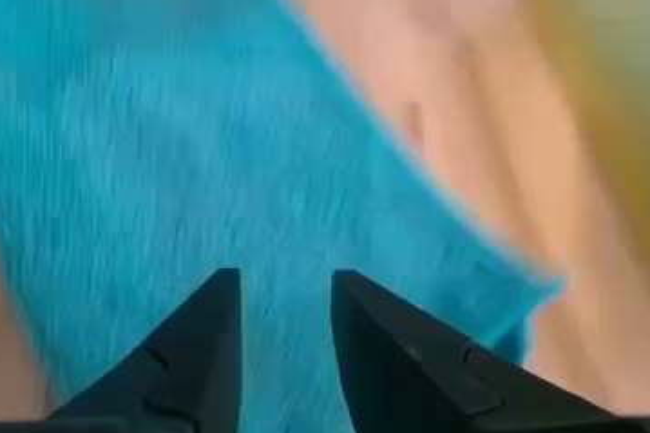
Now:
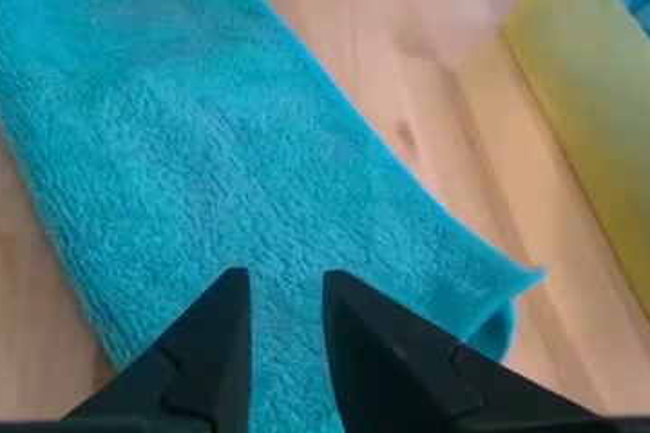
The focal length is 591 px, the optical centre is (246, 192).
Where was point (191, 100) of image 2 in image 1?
[166, 90]
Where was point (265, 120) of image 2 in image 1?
[252, 111]
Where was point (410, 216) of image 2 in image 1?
[413, 218]
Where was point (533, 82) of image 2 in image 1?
[558, 52]
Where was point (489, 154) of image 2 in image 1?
[507, 139]
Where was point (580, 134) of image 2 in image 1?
[609, 115]
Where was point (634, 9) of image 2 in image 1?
out of view
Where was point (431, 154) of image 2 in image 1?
[441, 141]
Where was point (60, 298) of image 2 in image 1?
[7, 330]
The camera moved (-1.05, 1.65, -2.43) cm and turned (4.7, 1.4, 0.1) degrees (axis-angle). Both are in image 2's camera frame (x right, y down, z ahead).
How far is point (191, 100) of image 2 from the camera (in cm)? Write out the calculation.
Same point in image 1: (166, 90)
Lens distortion: small
With the camera's turn undone = (166, 90) rotated by (-4.7, -1.4, -0.1) degrees = (152, 139)
Parallax in x = 152 - 191 = -39 px
Pixels from centre = 152 - 246 = -94 px
Depth = (focal length * move right - pixels from centre * move ahead) / parallax = (591 * (-1.05) - (-94) * (-2.43)) / (-39) = (-620.55 - 228.42) / (-39) = -848.97 / (-39) = 21.8 cm
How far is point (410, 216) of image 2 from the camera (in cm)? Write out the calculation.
Same point in image 1: (413, 218)
Lens distortion: small
With the camera's turn undone = (413, 218) rotated by (-4.7, -1.4, -0.1) degrees = (399, 266)
Parallax in y = 266 - 216 = 50 px
Pixels from centre = 266 - 192 = 74 px
Depth = (focal length * move down - pixels from centre * move ahead) / parallax = (591 * 1.65 - 74 * (-2.43)) / 50 = (975.15 - (-179.82)) / 50 = 1154.97 / 50 = 23.1 cm
